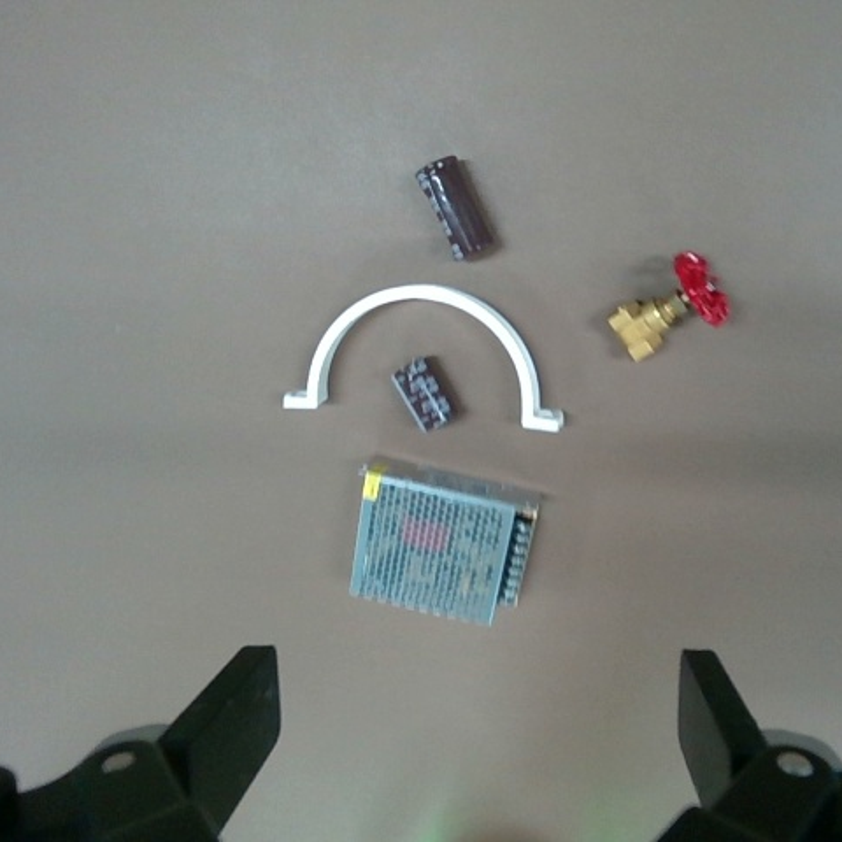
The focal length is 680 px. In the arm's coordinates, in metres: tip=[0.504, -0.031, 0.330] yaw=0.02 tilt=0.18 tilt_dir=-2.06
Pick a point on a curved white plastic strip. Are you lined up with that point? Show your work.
Curved white plastic strip: pixel (541, 420)
Spot straight below the gripper: (548, 398)
Error right in the image ~ -0.004 m
Error up in the image ~ -0.010 m
Image right, in the arm's axes = (cos(yaw), sin(yaw)) = (cos(0.02), sin(0.02)) = (1.000, 0.020)
Image up, in the arm's axes = (-sin(yaw), cos(yaw)) = (-0.020, 1.000)
Move = error right * image right + error up * image up = -0.004 * (1.000, 0.020) + (-0.010) * (-0.020, 1.000) = (-0.004, -0.010) m
Target = tip + move = (0.504, -0.031) + (-0.004, -0.010) = (0.500, -0.041) m
Distance to move = sqrt((-0.004)**2 + (-0.010)**2) = 0.011 m
Lined up (within 0.02 m)? 0.011 < 0.02, so yes
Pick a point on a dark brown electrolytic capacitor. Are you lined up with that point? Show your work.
Dark brown electrolytic capacitor: pixel (442, 179)
Spot straight below the gripper: (548, 398)
Error right in the image ~ -0.064 m
Error up in the image ~ 0.149 m
Image right, in the arm's axes = (cos(yaw), sin(yaw)) = (cos(0.02), sin(0.02)) = (1.000, 0.020)
Image up, in the arm's axes = (-sin(yaw), cos(yaw)) = (-0.020, 1.000)
Move = error right * image right + error up * image up = -0.064 * (1.000, 0.020) + 0.149 * (-0.020, 1.000) = (-0.067, 0.148) m
Target = tip + move = (0.504, -0.031) + (-0.067, 0.148) = (0.437, 0.117) m
Distance to move = sqrt((-0.067)**2 + 0.148**2) = 0.162 m
Lined up (within 0.02 m)? 0.162 >= 0.02, so no
